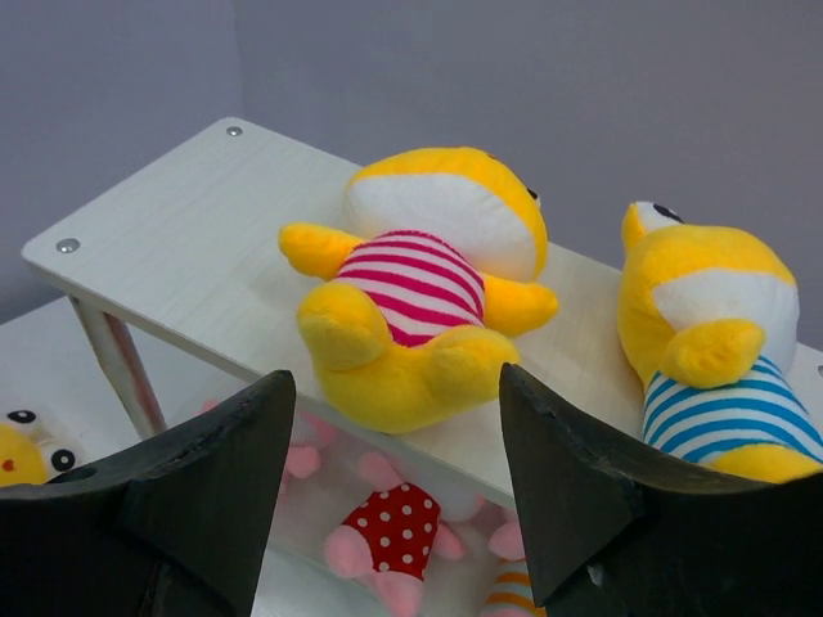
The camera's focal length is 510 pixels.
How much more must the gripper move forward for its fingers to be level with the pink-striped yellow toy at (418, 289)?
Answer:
2.7 in
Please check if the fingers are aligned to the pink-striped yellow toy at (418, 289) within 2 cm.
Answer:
no
